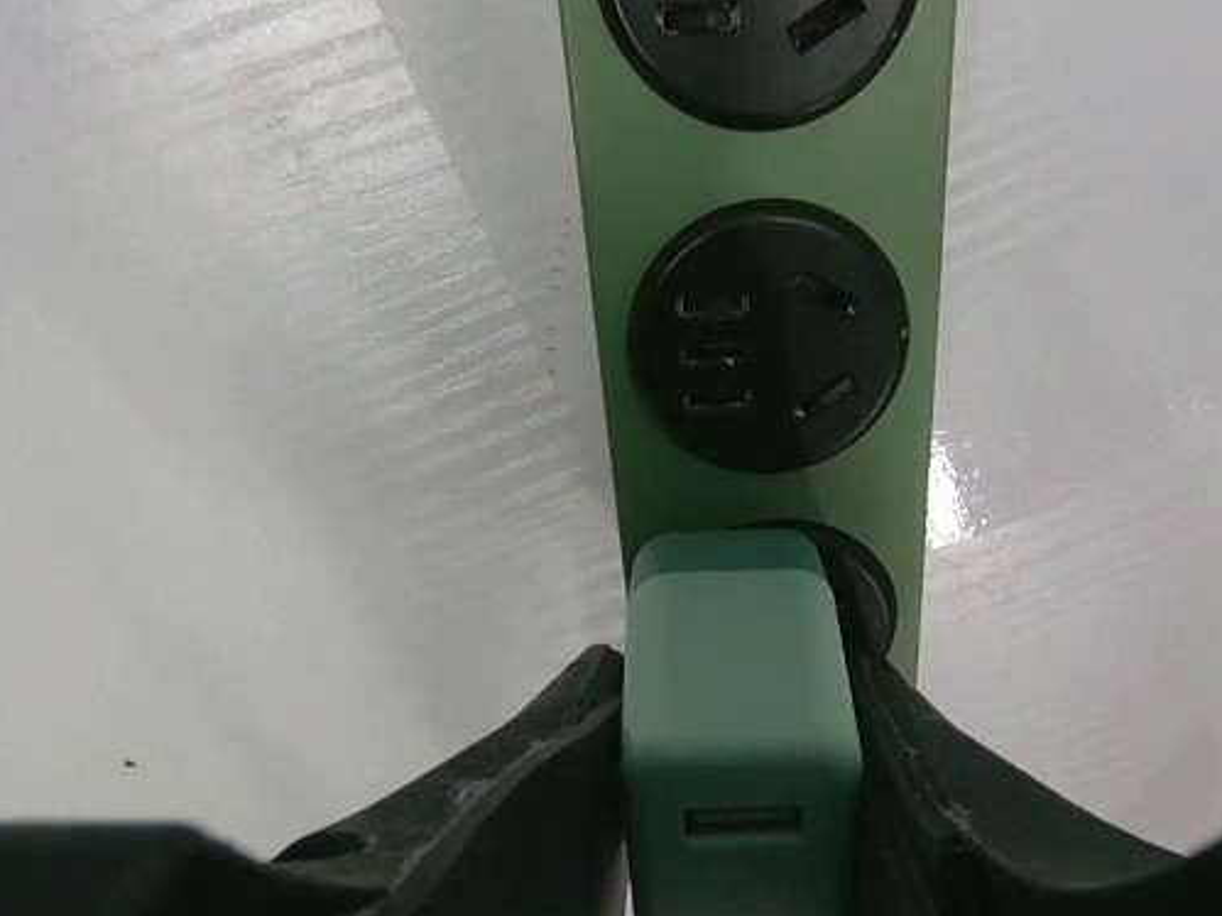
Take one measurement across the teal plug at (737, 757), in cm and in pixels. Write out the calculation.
Real span ≈ 2.5 cm
Endpoints: (622, 763), (859, 752)
Apparent span = √((859 - 622)² + (763 - 752)²) = 237 px
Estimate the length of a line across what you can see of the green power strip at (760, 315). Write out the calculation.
Real span ≈ 4.4 cm
Endpoints: (596, 315), (936, 315)
Apparent span = 936 - 596 = 340 px
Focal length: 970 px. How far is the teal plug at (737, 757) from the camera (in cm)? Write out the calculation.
Depth = focal length · real span / apparent span = 970 · 2.5 / 237 = 10.2 cm
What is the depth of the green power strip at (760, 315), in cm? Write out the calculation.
Depth = focal length · real span / apparent span = 970 · 4.4 / 340 = 12.6 cm
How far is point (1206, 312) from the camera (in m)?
0.162
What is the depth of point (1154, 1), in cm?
13.8
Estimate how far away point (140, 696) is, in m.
0.175
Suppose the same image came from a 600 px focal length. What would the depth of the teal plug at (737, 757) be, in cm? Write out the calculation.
Depth = focal length · real span / apparent span = 600 · 2.5 / 237 = 6.3 cm
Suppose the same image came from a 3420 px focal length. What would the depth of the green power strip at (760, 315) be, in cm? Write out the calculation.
Depth = focal length · real span / apparent span = 3420 · 4.4 / 340 = 44.3 cm
